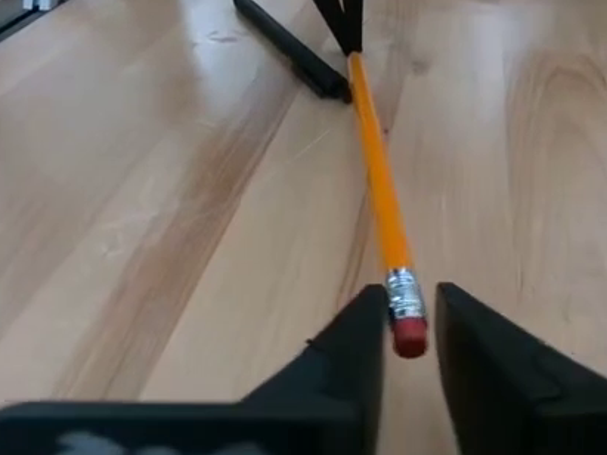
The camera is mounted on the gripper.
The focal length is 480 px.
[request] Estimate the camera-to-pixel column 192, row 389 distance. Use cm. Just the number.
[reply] 12.3
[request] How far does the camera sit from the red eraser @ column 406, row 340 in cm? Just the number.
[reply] 9.0
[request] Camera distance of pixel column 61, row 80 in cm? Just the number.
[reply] 24.9
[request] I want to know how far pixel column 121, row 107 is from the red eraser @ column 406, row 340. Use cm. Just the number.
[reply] 18.5
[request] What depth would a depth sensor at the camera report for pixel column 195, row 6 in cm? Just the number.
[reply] 30.8
